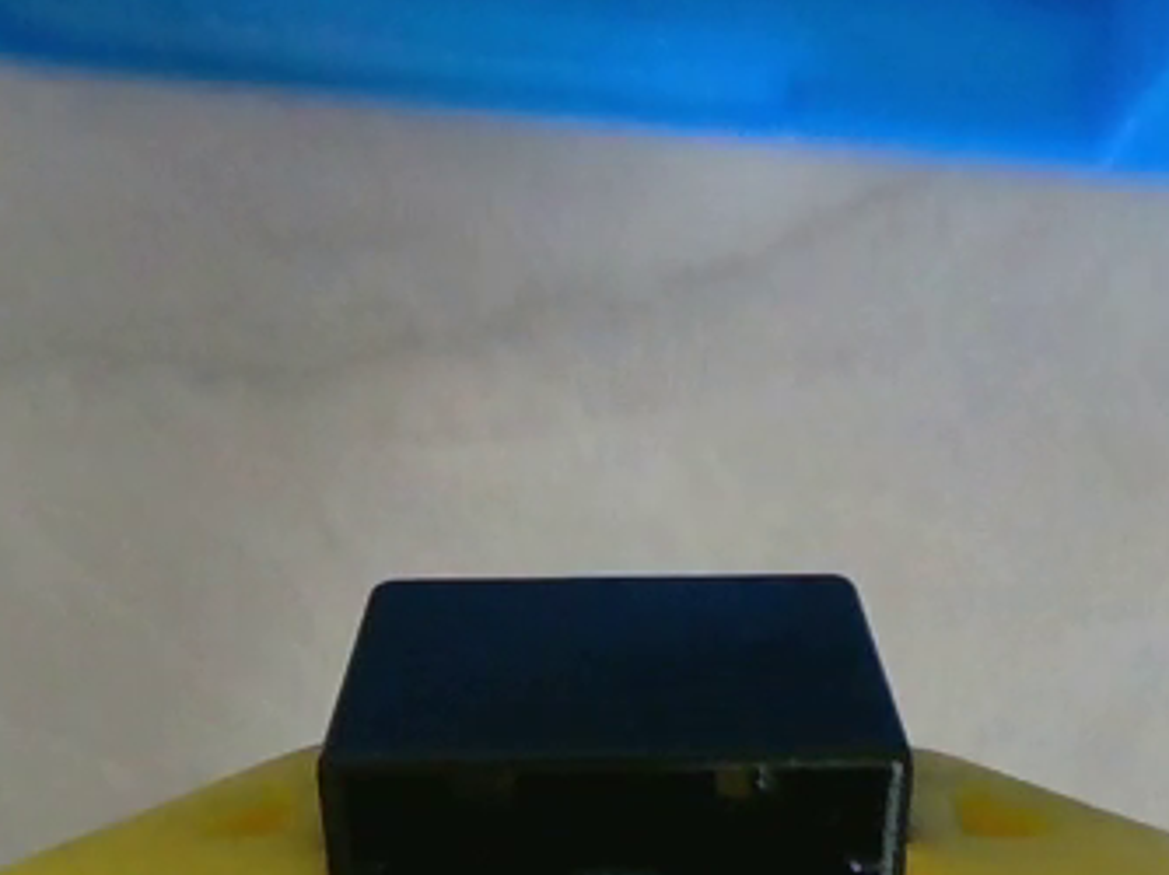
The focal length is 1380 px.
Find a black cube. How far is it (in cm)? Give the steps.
Location: (617, 813)
Edges: (327, 859), (901, 859)
Apparent size = 901 − 327 = 574 px
Physical size ≈ 3.1 cm
Depth = focal length × physical size / apparent size = 1380 × 3.1 / 574 = 7.5 cm
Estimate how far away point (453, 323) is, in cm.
18.1
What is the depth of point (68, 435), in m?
0.181
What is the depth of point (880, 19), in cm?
12.2
